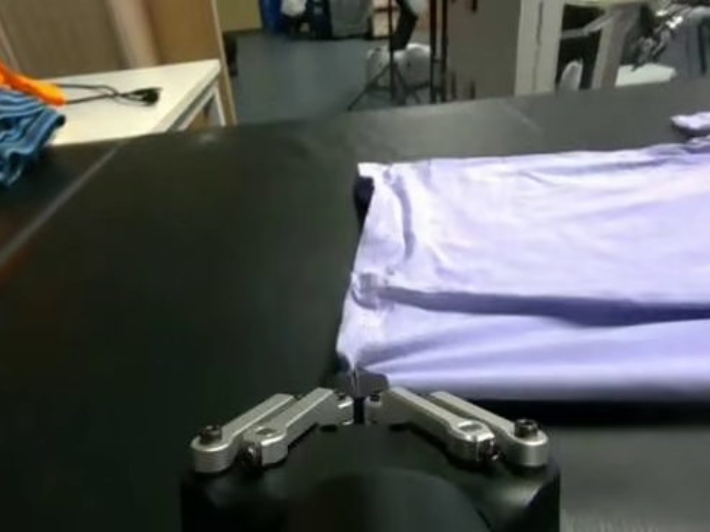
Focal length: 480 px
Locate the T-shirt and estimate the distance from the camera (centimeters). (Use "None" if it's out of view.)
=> <566, 246>, 33.3 cm
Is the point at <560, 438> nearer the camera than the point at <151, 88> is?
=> Yep.
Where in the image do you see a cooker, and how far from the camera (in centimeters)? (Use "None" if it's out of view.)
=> None
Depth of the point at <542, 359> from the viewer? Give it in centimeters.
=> Depth: 24.6 cm.
